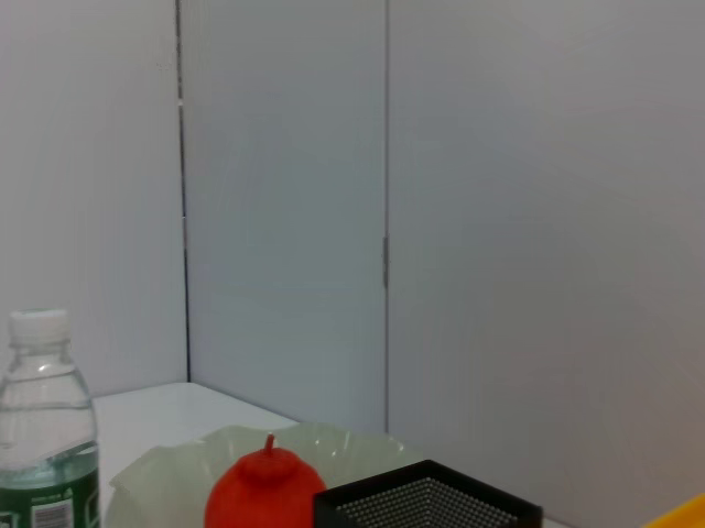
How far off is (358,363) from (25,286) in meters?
0.417

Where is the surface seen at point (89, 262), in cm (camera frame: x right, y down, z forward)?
(-33.5, -0.4, 83.4)

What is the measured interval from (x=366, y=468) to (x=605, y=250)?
23.9cm

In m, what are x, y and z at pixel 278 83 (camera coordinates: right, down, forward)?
(-0.089, -0.199, 0.727)

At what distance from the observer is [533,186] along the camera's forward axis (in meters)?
0.499

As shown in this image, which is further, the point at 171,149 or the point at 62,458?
the point at 171,149

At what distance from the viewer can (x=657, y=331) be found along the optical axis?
441 mm

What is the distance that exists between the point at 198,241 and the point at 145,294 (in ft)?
0.322

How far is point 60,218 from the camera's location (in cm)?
80.7

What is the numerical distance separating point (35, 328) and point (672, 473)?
40.4cm

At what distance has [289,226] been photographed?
2.400 feet

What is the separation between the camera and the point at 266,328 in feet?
2.570

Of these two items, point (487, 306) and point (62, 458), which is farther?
point (487, 306)

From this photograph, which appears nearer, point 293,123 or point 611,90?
point 611,90

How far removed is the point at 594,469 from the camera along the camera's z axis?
0.481 meters

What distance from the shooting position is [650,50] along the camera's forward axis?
1.408 ft

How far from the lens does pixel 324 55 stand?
26.17 inches

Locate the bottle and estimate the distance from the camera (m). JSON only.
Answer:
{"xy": [39, 441], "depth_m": 0.378}
